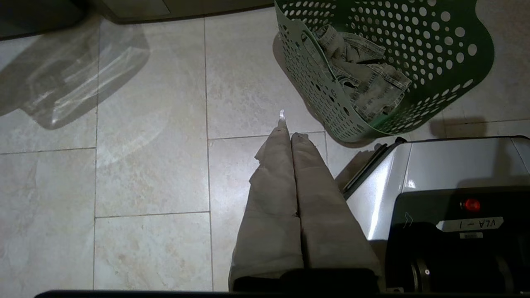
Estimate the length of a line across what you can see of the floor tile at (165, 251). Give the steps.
Actual size ≈ 32.5 cm
Opposite edges: (95, 251), (210, 251)
Apparent size = 210 - 95 = 115 px
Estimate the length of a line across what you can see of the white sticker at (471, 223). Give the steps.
Actual size ≈ 11.7 cm
Opposite edges: (436, 226), (503, 222)
Apparent size = √((503 - 436)² + (226 - 222)²) = 67 px
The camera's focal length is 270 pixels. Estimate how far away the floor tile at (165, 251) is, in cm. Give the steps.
Distance from the camera = focal length · actual size / apparent size = 270 · 32.5 / 115 = 76.3 cm
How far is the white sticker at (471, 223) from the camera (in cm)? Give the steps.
Distance from the camera = focal length · actual size / apparent size = 270 · 11.7 / 67 = 47.1 cm
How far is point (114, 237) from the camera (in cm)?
74.1
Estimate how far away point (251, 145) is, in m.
0.75
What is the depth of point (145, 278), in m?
0.72
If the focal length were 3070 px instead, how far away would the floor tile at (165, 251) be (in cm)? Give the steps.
Distance from the camera = focal length · actual size / apparent size = 3070 · 32.5 / 115 = 867.6 cm
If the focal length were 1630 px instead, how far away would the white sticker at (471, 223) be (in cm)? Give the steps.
Distance from the camera = focal length · actual size / apparent size = 1630 · 11.7 / 67 = 284.6 cm
